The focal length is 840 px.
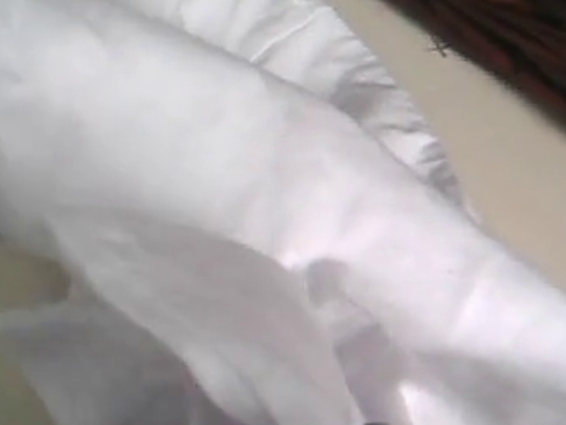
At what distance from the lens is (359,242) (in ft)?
0.785

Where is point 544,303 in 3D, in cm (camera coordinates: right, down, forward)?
(7.6, 2.6, 24.0)

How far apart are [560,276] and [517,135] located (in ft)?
0.197

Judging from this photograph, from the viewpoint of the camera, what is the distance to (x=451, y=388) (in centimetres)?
22.1

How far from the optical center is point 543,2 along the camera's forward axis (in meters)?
0.277

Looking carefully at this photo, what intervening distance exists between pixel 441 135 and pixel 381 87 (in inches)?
1.11

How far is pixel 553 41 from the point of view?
0.929 ft

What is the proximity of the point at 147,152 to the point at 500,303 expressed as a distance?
0.108 metres

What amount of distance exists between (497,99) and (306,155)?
0.351ft

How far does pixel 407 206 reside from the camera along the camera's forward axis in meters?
0.246

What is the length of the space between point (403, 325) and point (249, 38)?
0.135 meters

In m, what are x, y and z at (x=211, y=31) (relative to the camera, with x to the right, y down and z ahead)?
(-0.026, -0.065, 0.310)

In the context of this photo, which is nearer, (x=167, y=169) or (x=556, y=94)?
(x=167, y=169)

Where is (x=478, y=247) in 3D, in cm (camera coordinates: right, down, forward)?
(5.8, 1.0, 24.6)

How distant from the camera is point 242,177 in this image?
0.767 ft

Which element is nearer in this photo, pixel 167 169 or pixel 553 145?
pixel 167 169

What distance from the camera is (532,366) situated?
231 mm

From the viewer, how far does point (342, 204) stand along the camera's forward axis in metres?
0.241

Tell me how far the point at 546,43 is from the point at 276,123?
0.107 metres

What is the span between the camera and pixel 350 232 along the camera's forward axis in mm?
240
